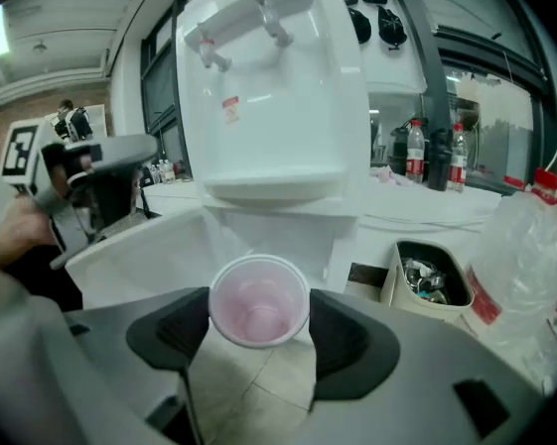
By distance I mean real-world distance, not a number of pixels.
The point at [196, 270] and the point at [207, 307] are 0.247 m apart.
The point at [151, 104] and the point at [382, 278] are 2.560 m apart.
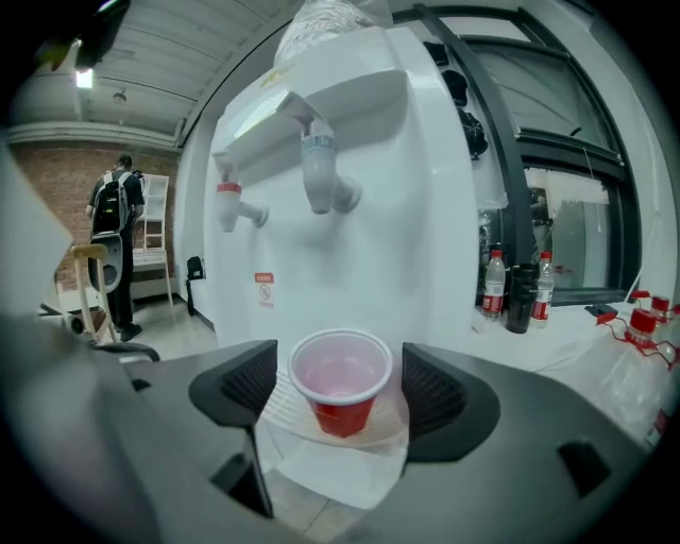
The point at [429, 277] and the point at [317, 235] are 0.102 m apart.
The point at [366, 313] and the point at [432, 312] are 0.056 m apart.
